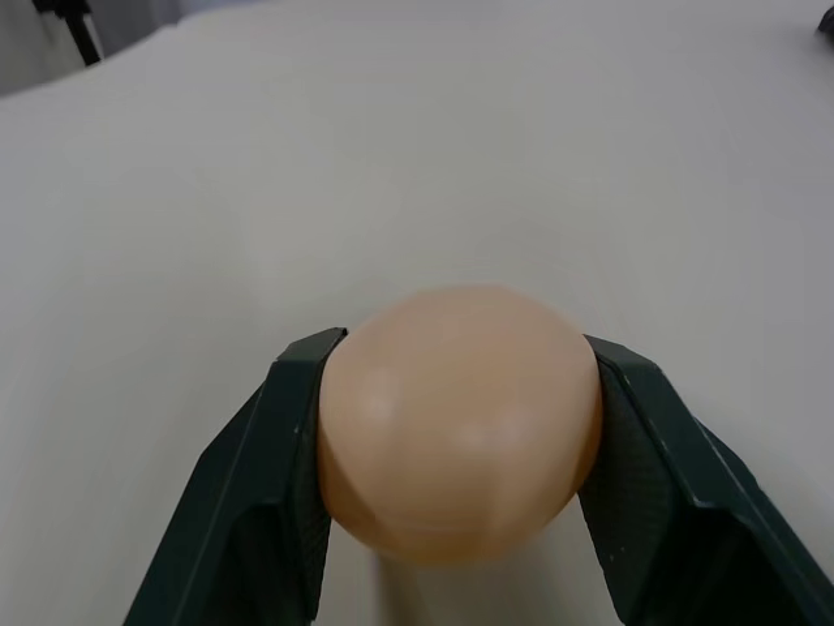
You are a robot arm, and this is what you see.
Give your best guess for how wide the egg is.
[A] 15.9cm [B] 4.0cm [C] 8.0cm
[B] 4.0cm
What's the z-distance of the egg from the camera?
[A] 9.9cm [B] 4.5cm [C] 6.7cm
[C] 6.7cm
